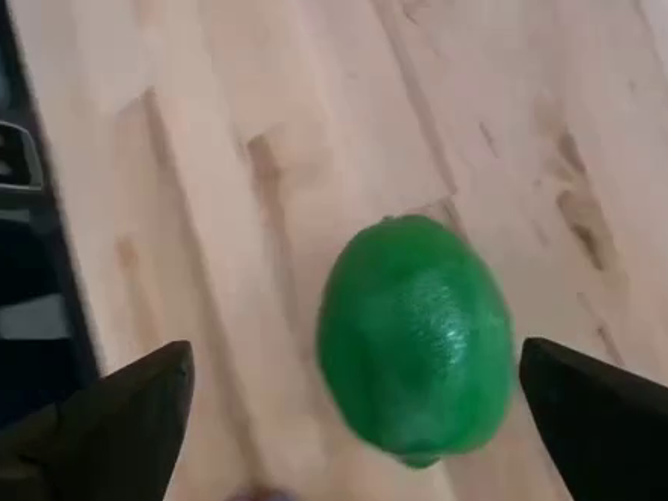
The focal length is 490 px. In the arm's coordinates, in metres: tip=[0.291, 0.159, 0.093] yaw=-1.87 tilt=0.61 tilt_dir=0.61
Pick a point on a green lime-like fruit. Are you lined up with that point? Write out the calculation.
Green lime-like fruit: at (414, 341)
Going straight down, the gripper lands at: (421, 336)
Gap right in the image ≈ -0.003 m
Gap up in the image ≈ -0.002 m
Image right, in the arm's axes = (cos(yaw), sin(yaw)) = (cos(-1.87), sin(-1.87)) = (-0.295, -0.956)
Image up, in the arm's axes = (-sin(yaw), cos(yaw)) = (0.956, -0.295)
Move = gap right · image right + gap up · image up = -0.003 · (-0.295, -0.956) + (-0.002) · (0.956, -0.295) = (-0.001, 0.003) m
Target = tip + move = (0.291, 0.159) + (-0.001, 0.003) = (0.290, 0.162) m
Distance to move = √((-0.001)² + 0.003²) = 0.003 m
Lined up (within 0.02 m)? 0.003 < 0.02, so yes
